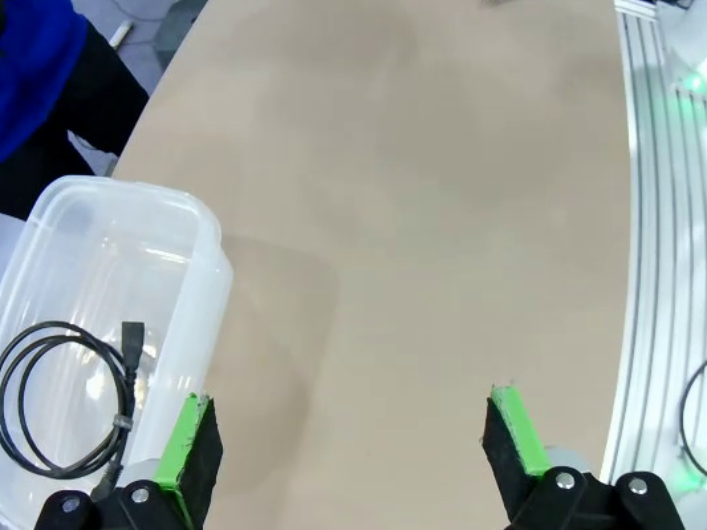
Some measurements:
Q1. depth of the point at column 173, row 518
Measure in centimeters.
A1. 8.2 cm.

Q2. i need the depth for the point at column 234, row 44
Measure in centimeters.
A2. 59.4 cm.

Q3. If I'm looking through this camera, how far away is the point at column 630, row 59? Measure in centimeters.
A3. 69.5 cm.

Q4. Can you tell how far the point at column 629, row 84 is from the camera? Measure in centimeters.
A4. 67.7 cm.

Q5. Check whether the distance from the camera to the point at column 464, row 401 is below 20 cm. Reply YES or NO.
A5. NO.

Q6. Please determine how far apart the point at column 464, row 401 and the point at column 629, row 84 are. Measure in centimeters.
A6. 62.0 cm.

